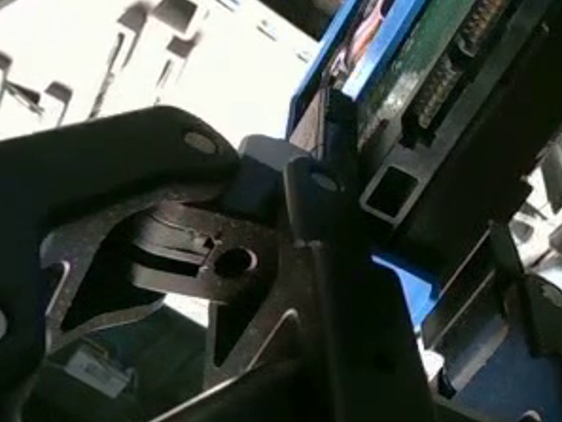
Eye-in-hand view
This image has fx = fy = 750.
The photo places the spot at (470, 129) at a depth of 0.126 m.
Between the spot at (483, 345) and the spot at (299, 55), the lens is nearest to the spot at (483, 345).
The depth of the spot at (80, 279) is 0.100 m.
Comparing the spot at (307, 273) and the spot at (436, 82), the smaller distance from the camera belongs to the spot at (307, 273).
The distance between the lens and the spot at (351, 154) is 0.137 m.
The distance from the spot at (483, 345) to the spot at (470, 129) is 0.037 m.
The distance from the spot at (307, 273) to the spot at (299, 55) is 0.257 m.
